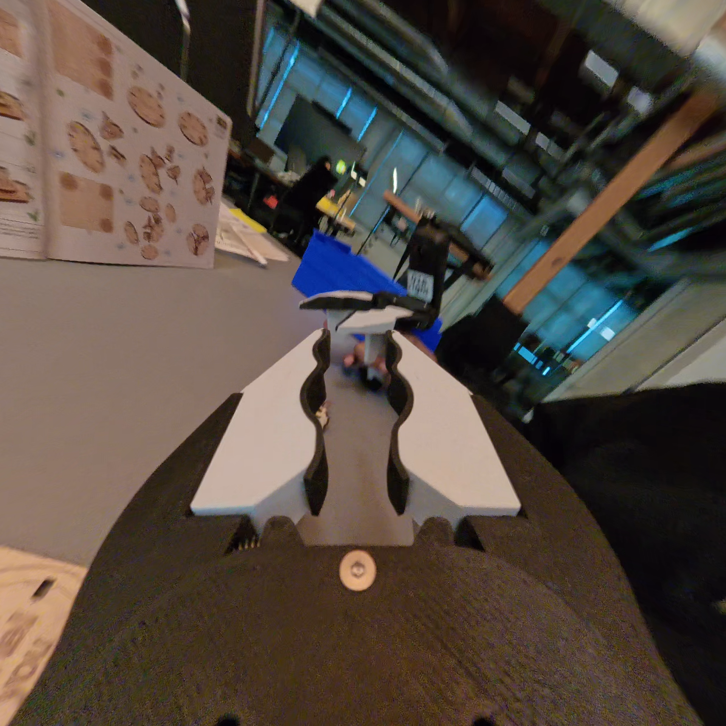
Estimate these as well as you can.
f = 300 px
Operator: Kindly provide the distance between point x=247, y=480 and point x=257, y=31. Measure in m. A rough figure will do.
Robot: 0.53 m
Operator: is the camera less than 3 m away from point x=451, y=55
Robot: No
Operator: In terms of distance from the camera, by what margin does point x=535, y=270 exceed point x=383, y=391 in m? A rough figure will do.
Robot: 2.20 m
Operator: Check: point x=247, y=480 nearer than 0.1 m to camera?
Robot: Yes
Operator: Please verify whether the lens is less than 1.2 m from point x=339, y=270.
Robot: Yes
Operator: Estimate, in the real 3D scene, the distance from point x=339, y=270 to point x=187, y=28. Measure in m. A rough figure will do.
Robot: 0.31 m
